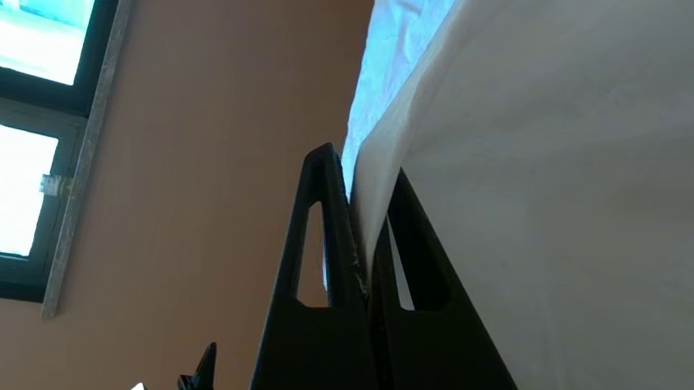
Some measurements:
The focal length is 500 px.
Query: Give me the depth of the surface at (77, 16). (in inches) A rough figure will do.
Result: 59
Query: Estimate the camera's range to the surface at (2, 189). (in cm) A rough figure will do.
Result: 141
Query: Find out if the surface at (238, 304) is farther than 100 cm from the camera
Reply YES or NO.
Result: YES
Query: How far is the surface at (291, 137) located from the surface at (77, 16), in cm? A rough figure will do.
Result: 79
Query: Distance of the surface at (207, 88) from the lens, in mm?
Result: 1639
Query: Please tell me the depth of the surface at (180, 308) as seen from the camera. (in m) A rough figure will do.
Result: 1.60
